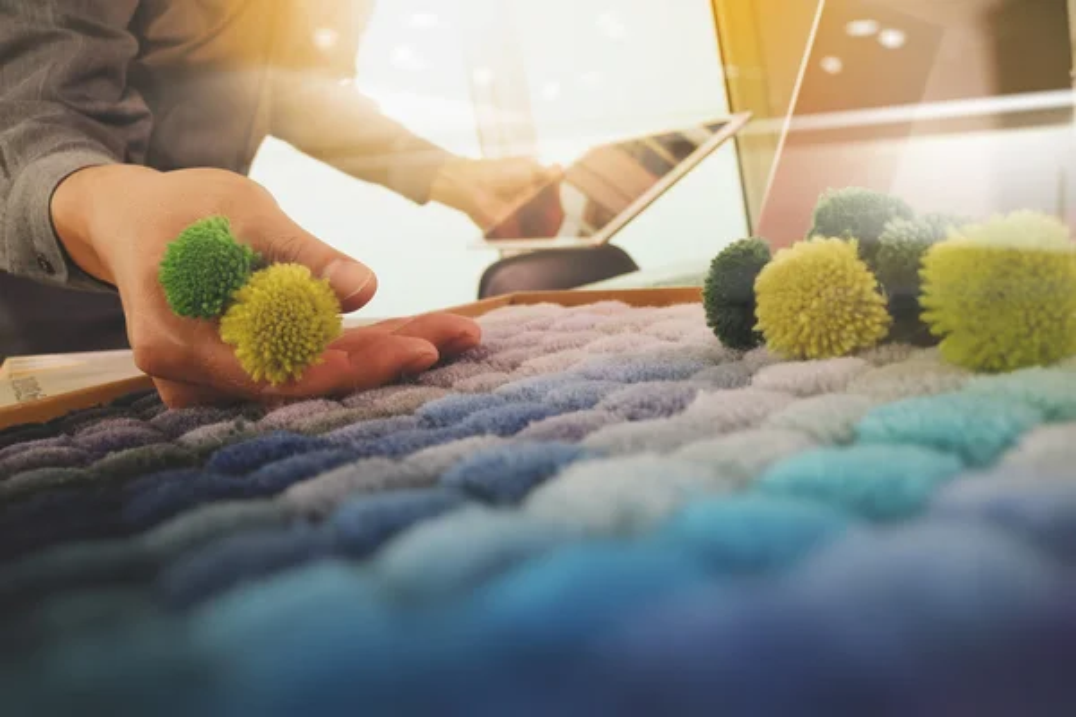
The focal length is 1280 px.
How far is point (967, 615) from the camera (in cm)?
31.8
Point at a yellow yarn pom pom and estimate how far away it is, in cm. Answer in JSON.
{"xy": [820, 302], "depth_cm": 50.1}
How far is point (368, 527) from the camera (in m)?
0.374
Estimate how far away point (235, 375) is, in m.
0.559
